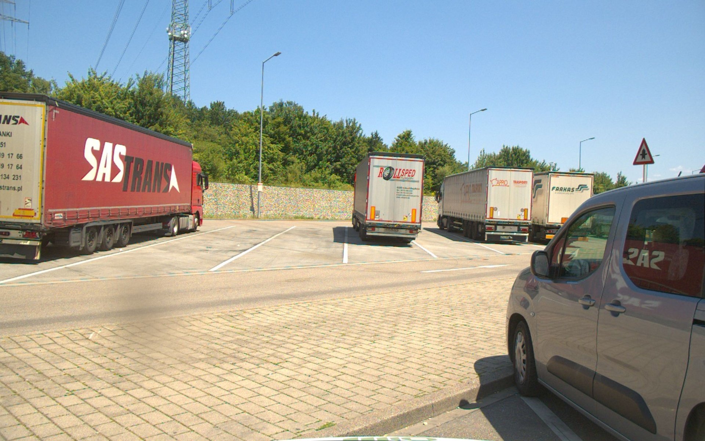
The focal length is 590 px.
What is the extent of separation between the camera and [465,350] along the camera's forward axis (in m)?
6.33

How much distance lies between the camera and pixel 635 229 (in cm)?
365

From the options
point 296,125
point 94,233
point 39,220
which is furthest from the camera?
point 296,125

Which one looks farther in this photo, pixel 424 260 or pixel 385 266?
pixel 424 260

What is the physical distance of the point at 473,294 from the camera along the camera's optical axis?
1073cm

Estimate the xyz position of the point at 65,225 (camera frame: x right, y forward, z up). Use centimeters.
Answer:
(-782, 1586, -23)

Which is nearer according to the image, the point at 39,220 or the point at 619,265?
the point at 619,265

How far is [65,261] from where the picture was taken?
52.5 ft

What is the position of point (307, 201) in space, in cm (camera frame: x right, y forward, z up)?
(-447, 5260, 130)

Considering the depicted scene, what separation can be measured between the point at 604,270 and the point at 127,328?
518 centimetres

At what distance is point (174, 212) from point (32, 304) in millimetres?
16436

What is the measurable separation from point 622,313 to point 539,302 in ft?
5.14

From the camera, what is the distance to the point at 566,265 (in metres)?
4.57

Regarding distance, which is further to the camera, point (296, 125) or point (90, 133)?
point (296, 125)

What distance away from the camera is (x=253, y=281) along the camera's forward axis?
13.1 meters

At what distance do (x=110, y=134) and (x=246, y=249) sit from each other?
6011mm

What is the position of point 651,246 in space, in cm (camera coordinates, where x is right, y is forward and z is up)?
(172, 348, -16)

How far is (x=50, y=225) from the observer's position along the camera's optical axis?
49.3 ft

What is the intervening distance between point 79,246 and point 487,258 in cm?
1367

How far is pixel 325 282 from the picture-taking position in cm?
1299

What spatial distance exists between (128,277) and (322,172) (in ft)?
145

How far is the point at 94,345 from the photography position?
239 inches

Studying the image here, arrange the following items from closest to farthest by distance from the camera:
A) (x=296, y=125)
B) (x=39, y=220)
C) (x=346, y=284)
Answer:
(x=346, y=284), (x=39, y=220), (x=296, y=125)
